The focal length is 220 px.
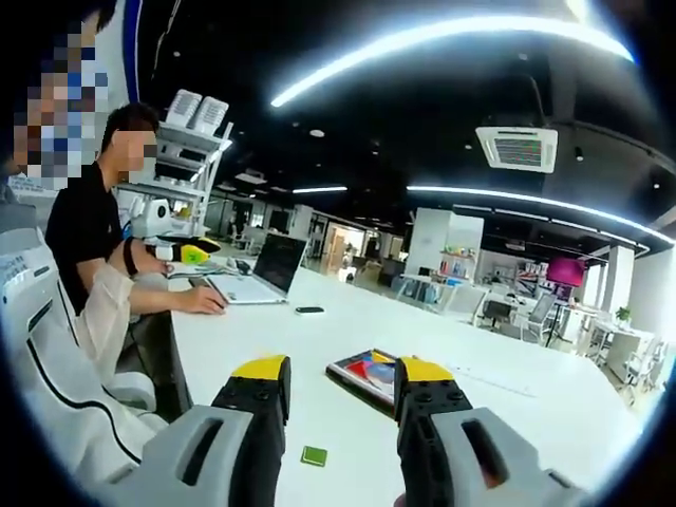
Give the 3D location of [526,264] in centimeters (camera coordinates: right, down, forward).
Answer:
(391.2, 20.5, 354.8)

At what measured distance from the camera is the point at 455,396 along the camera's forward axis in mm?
65

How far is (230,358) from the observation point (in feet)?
1.260

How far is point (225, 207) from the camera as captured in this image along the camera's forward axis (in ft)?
16.834

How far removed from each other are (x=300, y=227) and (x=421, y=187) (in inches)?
110.82

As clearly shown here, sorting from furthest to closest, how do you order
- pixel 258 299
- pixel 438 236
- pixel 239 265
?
1. pixel 438 236
2. pixel 239 265
3. pixel 258 299

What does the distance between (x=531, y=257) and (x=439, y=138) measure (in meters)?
3.372

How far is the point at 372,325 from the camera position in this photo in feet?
2.580

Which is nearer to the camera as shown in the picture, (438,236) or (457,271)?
(457,271)

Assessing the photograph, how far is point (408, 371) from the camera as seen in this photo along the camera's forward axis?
87 millimetres

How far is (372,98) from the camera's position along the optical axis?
2040 mm

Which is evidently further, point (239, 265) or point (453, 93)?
point (453, 93)

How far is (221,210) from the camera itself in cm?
512.5

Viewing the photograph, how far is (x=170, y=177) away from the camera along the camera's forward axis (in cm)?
272.8

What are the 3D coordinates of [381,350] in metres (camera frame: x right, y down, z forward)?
(0.114, 0.272, 0.591)

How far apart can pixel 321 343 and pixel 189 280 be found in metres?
0.637

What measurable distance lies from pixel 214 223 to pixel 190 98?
4.163m

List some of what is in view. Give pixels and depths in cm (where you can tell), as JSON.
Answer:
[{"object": "open laptop", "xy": [261, 279], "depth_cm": 99.8}, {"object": "seated person", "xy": [91, 254]}]
